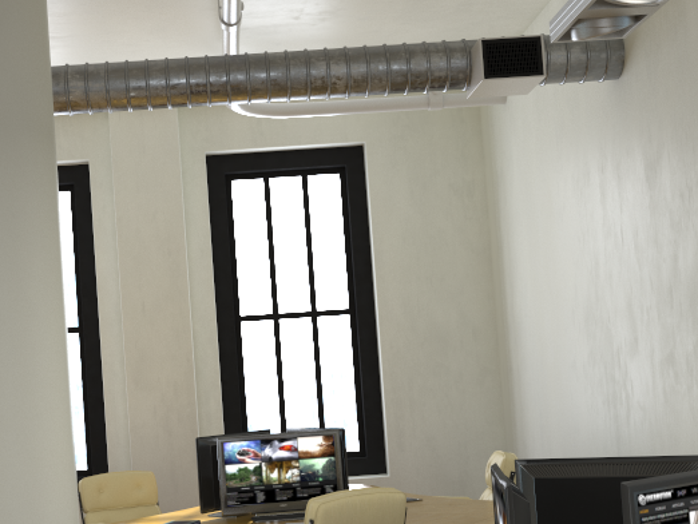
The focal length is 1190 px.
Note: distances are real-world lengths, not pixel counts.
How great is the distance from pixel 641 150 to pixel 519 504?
488 centimetres

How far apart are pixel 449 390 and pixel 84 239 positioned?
3.93m

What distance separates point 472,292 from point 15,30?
24.3 feet

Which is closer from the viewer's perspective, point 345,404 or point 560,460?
point 560,460

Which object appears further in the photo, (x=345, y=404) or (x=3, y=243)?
(x=345, y=404)

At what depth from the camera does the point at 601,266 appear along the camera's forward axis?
8.62 meters

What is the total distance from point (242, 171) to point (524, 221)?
2995mm

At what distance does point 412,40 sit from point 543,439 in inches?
141

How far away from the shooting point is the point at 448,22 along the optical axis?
9845 mm

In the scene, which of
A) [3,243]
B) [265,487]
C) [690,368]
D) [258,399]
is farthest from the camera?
[258,399]

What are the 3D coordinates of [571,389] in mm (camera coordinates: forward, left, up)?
(9469, -1737, -1011)

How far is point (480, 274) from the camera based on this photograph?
11907mm

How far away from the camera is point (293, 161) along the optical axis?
39.4 feet

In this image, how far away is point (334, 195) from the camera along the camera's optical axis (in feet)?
65.8

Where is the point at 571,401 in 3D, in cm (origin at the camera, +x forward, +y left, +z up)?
(948, -174, -111)

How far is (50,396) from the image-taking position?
496 centimetres

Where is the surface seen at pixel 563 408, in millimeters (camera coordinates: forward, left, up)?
(9707, -1719, -1189)

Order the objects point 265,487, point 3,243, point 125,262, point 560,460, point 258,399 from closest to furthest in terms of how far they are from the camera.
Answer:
1. point 560,460
2. point 3,243
3. point 265,487
4. point 125,262
5. point 258,399

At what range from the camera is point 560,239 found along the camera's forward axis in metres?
9.56

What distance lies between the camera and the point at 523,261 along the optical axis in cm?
1072

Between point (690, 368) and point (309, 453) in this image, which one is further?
point (309, 453)

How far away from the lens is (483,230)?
12.0m

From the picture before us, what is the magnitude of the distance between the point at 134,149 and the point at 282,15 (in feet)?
9.19
